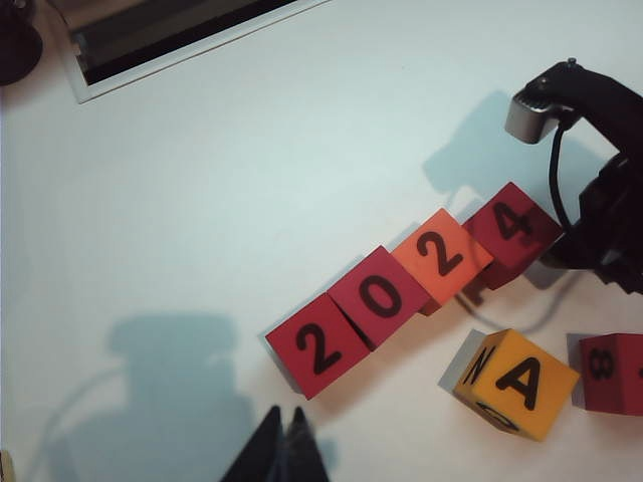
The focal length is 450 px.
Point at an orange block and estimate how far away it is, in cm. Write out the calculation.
Location: (440, 255)
Edges: (417, 230), (467, 282)
Size in the image = sqrt((467 - 417)^2 + (282 - 230)^2) = 72 px
Physical size ≈ 4.8 cm
Distance from the camera = focal length * physical size / size in the image = 450 * 4.8 / 72 = 30.0 cm
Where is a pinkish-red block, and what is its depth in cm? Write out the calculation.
Location: (315, 343)
Edges: (286, 368), (348, 322)
Size in the image = sqrt((348 - 286)^2 + (368 - 322)^2) = 77 px
Physical size ≈ 5.0 cm
Distance from the camera = focal length * physical size / size in the image = 450 * 5.0 / 77 = 29.2 cm
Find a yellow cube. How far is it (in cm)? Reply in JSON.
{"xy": [514, 384], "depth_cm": 28.9}
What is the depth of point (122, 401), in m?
0.341
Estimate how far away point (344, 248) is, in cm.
36.9
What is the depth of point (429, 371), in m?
0.341
